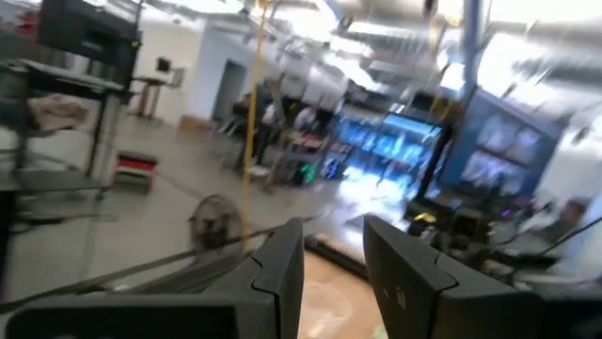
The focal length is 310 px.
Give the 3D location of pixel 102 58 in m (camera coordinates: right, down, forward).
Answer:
(-1.505, -0.850, 2.249)

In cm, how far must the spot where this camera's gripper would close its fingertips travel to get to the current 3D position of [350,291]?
67.6

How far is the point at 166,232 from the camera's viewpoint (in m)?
2.37

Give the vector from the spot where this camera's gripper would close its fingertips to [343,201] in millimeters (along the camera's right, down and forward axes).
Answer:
(592, 418, 4470)

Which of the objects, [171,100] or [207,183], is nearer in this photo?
[207,183]

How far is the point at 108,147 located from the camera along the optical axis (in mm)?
3466

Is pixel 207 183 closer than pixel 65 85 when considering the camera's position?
No

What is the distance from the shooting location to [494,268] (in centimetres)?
52.6

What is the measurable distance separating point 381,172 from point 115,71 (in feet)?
12.30

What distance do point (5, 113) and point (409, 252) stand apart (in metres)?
2.93

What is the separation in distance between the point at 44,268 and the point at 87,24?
164.9 centimetres

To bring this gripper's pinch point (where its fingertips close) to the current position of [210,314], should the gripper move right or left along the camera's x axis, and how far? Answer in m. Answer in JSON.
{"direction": "left", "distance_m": 0.021}

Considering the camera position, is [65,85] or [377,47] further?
[377,47]

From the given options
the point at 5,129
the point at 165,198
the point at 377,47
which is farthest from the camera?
the point at 377,47

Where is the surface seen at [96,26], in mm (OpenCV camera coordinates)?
(-1489, -1048, 2164)

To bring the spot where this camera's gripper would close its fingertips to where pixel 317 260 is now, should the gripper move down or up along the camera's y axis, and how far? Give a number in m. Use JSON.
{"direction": "down", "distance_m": 0.221}

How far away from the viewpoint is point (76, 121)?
2.29 meters

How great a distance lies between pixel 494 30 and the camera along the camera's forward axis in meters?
3.65

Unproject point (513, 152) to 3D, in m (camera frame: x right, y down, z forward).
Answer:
(0.953, -0.094, 1.373)

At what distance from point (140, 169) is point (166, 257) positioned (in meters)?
1.31

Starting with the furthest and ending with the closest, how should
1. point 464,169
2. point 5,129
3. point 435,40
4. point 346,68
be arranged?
point 346,68 → point 435,40 → point 5,129 → point 464,169

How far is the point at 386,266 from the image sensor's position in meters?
0.09

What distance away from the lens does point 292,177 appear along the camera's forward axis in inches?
190.78

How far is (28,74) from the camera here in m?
2.01

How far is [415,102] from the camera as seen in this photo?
467.2 cm

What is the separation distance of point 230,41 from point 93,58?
3.14 metres

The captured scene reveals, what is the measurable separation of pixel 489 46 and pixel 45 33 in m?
4.49
